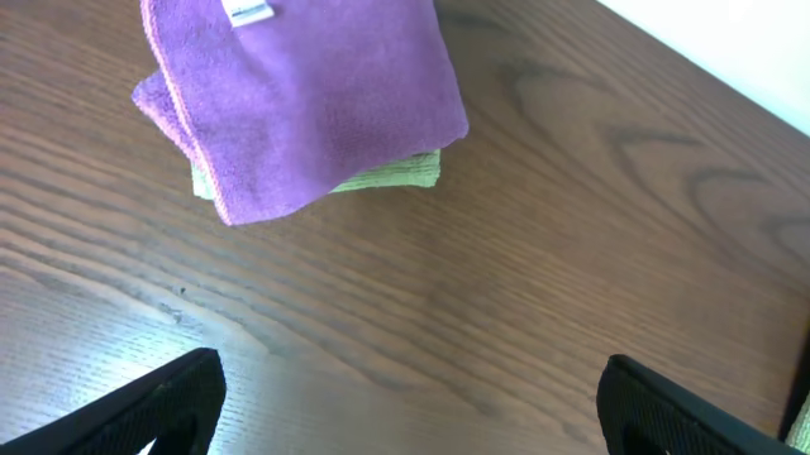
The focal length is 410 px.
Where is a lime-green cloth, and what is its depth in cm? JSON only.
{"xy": [414, 171], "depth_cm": 27.3}
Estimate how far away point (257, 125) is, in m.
0.208
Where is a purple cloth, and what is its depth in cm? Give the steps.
Location: (301, 96)
Opposite edges: (144, 112), (463, 112)
Size in pixels = 463 - 144 = 319 px
Real size ≈ 16.9 cm
Depth = focal length × real size / size in pixels = 410 × 16.9 / 319 = 21.7 cm
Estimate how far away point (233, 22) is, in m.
0.203
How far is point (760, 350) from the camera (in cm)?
39.4
